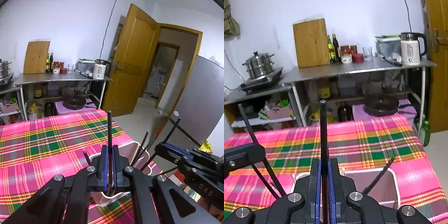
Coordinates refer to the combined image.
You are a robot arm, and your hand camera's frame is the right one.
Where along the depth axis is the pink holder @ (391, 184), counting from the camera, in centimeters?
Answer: about 21.6 cm
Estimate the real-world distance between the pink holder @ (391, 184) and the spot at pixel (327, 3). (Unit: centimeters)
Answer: about 158.2 cm
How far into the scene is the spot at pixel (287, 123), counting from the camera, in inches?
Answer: about 55.1 in
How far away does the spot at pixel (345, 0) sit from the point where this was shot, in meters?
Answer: about 1.308 m
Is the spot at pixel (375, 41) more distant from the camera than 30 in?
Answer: yes
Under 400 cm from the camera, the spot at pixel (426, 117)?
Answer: yes
